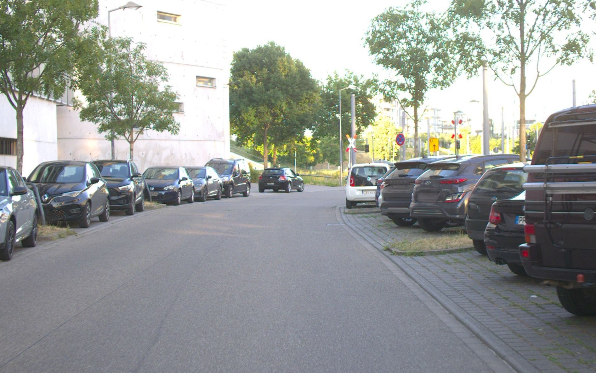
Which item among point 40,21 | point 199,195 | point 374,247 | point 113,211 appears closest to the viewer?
point 374,247

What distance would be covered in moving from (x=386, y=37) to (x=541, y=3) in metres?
16.1

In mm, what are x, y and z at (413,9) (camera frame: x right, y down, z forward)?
(3780, -5707, 35146)

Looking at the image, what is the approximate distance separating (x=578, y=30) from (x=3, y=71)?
1095 cm

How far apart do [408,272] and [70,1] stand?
381 inches

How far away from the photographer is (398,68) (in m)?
34.0

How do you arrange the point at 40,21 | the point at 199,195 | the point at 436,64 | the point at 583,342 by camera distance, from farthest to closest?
the point at 199,195
the point at 436,64
the point at 40,21
the point at 583,342

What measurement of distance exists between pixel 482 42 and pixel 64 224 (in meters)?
9.69

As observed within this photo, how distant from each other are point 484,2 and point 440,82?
1489 centimetres

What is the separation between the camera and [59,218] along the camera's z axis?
24601 millimetres

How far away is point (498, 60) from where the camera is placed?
19.2 metres

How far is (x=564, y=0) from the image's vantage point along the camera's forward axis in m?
18.2

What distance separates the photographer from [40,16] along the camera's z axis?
67.9 feet

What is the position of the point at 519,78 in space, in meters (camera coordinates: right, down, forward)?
(4.03, -1.95, 19.65)

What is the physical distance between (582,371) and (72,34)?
17.4 m

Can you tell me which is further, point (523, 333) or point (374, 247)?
point (374, 247)

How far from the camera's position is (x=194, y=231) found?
23745mm

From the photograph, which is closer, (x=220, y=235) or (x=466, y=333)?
(x=466, y=333)

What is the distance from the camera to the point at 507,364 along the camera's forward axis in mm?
8372

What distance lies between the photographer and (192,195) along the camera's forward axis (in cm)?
4084

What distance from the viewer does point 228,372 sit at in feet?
26.2

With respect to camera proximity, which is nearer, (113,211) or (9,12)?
(9,12)

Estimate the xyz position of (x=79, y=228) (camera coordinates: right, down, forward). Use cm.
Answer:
(-455, 87, 2246)
